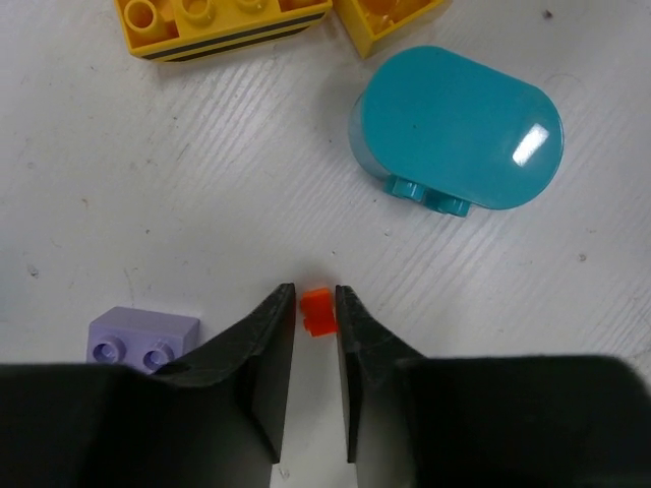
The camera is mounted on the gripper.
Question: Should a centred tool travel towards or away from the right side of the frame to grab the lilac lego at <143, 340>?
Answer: away from

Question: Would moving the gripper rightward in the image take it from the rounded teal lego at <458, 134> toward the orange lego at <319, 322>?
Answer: no

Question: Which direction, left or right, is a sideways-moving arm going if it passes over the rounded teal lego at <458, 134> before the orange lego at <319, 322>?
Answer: left

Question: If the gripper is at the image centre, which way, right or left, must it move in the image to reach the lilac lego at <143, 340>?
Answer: left

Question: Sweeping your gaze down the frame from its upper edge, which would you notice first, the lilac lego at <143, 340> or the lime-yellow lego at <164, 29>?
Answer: the lime-yellow lego

